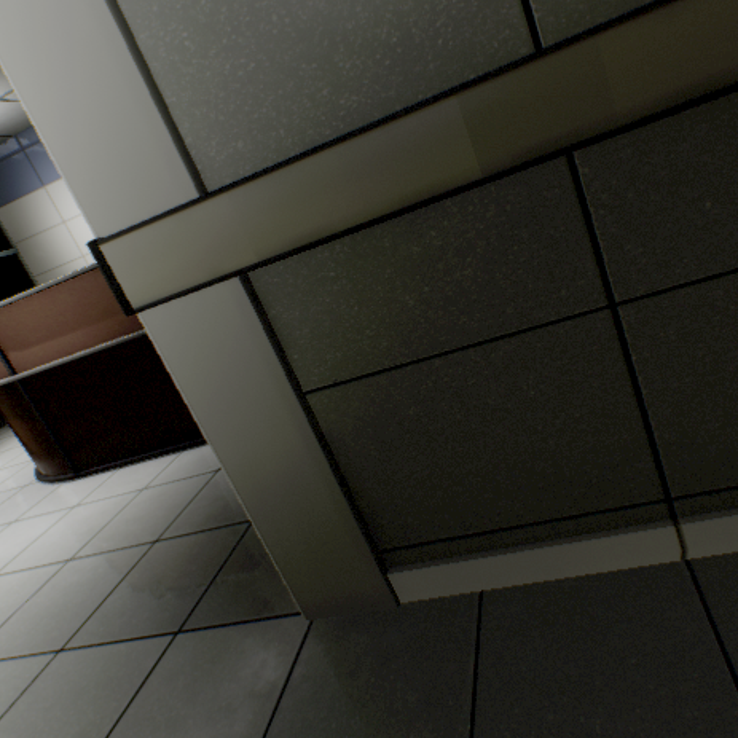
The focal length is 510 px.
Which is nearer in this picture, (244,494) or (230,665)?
(244,494)

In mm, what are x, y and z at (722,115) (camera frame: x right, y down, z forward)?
(623, -446, 794)

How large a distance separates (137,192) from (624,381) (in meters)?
1.12

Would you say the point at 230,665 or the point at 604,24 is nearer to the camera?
the point at 604,24

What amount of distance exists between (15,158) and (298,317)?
7789 millimetres

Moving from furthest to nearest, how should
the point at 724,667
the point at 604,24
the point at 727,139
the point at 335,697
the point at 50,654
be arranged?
the point at 50,654
the point at 335,697
the point at 724,667
the point at 727,139
the point at 604,24

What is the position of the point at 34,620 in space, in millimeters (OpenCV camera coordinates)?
(-1262, 943, 2227)

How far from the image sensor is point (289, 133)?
1012 mm

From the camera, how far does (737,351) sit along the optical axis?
3.14 ft

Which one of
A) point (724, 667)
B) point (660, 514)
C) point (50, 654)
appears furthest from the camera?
point (50, 654)

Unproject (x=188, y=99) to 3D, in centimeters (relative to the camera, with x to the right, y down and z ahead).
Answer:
(-37, -56, 104)

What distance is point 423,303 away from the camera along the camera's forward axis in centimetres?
109

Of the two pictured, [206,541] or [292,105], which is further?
[206,541]

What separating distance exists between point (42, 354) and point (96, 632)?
77.1 inches

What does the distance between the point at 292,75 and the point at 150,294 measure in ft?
1.89

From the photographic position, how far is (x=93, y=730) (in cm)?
156

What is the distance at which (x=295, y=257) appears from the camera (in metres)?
1.12

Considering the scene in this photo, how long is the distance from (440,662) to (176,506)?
177cm

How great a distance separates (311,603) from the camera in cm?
152

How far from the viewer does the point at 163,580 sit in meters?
2.08

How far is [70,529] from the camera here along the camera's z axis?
115 inches

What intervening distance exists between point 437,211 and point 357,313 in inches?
11.4

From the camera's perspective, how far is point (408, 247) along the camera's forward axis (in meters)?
1.05
